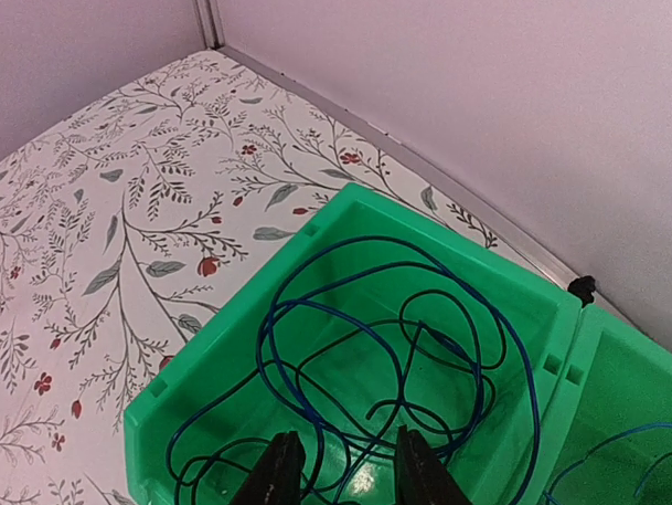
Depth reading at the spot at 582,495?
14.2 cm
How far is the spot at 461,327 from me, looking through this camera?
17.8 cm
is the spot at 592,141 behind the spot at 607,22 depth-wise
Yes
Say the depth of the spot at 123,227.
27.8 cm
